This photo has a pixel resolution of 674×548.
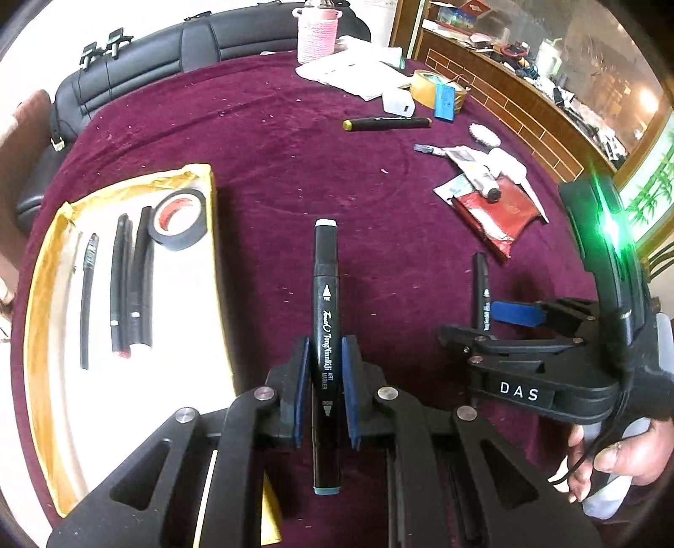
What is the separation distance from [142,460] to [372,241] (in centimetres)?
21.4

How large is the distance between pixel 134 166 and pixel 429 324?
38.1 cm

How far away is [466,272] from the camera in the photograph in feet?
0.705

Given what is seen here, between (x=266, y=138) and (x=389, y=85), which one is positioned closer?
(x=266, y=138)

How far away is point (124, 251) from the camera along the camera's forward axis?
182mm

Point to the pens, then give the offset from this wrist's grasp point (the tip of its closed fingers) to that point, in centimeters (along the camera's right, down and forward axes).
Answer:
(127,291), offset (-16.5, -2.2, 3.8)

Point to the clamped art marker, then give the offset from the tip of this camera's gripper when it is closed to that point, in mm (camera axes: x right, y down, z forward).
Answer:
(325,337), offset (0, -8, -18)

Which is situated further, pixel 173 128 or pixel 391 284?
pixel 173 128

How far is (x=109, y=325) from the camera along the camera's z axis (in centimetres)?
15.6

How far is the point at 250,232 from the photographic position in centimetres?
21.4

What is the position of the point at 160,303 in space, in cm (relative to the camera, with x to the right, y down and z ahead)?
(-12.9, 2.1, 17.2)

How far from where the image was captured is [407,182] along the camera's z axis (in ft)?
0.855

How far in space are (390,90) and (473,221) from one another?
0.920ft

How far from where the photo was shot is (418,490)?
0.131ft

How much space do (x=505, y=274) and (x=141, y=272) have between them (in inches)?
13.24

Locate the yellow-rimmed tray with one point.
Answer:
(202,186)

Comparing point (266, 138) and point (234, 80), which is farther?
point (234, 80)

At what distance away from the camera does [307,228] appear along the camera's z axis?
0.220m

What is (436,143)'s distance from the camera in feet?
1.014

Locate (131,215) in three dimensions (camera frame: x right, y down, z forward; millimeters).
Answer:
(-195, -61, 201)
